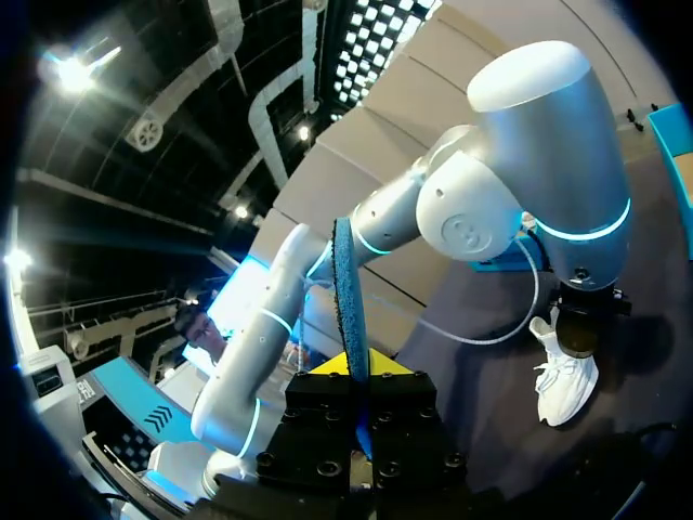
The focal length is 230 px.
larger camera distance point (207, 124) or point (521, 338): point (207, 124)
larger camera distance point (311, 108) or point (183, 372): point (311, 108)
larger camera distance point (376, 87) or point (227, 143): point (227, 143)
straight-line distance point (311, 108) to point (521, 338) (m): 6.5
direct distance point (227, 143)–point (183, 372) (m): 4.5
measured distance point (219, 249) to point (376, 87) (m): 5.5
